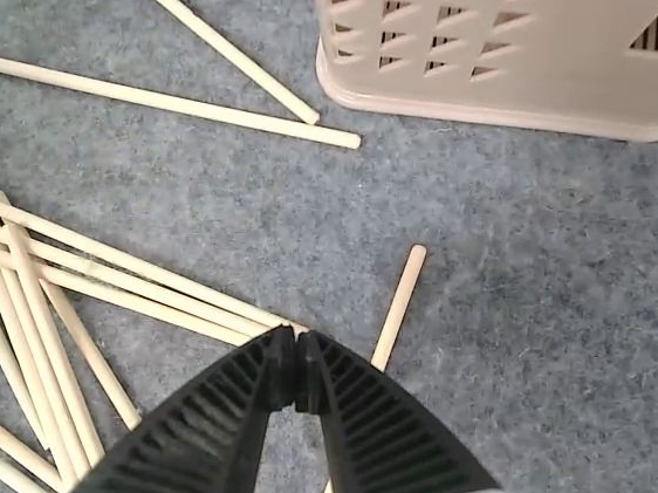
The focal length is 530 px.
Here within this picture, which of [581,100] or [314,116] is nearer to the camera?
[581,100]

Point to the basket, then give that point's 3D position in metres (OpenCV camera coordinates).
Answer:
[505, 59], at (0.055, -0.058, 0.165)

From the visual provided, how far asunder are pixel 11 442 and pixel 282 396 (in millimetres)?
140

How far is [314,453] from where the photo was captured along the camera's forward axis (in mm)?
193

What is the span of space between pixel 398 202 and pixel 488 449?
9.7 centimetres

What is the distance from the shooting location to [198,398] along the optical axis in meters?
0.102

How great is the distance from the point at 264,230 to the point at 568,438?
0.448 ft

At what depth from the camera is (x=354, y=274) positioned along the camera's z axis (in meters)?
0.203

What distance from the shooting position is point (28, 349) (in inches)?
7.99

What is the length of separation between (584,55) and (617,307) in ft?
0.303

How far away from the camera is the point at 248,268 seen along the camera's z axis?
20.6 cm

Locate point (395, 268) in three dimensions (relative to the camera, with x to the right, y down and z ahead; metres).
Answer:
(0.025, 0.009, 0.202)

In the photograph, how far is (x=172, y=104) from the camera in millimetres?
217

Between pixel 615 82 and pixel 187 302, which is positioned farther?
pixel 187 302

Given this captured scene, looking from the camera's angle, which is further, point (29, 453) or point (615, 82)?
point (29, 453)

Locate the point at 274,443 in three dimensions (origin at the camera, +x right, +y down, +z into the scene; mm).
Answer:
(-20, 73, 195)

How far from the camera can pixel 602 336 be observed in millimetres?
192

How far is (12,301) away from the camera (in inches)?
8.14
